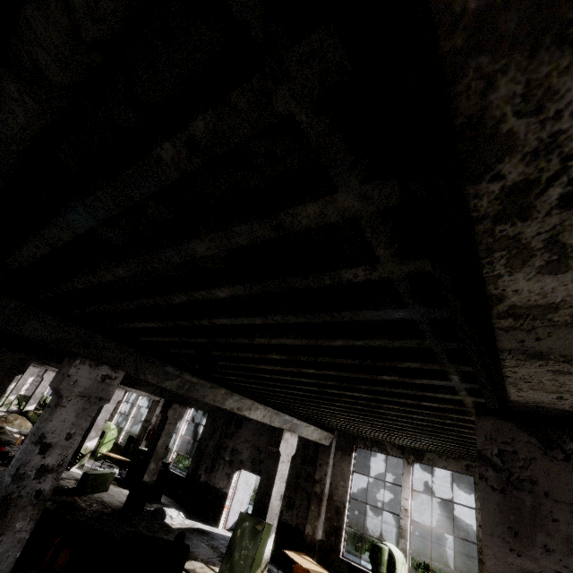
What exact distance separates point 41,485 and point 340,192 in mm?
5846

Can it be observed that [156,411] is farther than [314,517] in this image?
Yes

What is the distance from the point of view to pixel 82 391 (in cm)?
469

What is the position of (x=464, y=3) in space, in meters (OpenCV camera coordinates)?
(0.17, -0.28, 0.28)

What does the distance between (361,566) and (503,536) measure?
10.7m

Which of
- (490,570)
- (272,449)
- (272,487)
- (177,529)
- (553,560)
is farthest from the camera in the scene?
(177,529)

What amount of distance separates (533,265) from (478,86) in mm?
379

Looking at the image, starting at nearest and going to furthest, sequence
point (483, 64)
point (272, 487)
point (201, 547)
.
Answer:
point (483, 64) → point (272, 487) → point (201, 547)

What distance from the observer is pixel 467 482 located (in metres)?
15.6

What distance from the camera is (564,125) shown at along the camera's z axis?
0.34m

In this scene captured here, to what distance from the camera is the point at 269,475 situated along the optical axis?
8227 millimetres

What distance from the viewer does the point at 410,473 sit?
909cm

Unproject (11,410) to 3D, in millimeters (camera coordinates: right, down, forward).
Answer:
(-25210, 11355, 26234)

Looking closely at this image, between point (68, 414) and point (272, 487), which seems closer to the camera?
point (68, 414)

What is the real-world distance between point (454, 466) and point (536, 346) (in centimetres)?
1034

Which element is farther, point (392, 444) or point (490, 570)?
point (392, 444)

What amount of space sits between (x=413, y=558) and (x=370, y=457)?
17.1ft

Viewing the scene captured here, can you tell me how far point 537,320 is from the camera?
0.69m

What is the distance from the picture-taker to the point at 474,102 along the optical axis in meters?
0.35

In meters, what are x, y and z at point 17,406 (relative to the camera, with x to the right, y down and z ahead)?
(-27.64, 12.28, 29.44)

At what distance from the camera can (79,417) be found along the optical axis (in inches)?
182

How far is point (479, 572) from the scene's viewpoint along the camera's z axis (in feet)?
24.0

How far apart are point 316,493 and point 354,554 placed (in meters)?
6.96
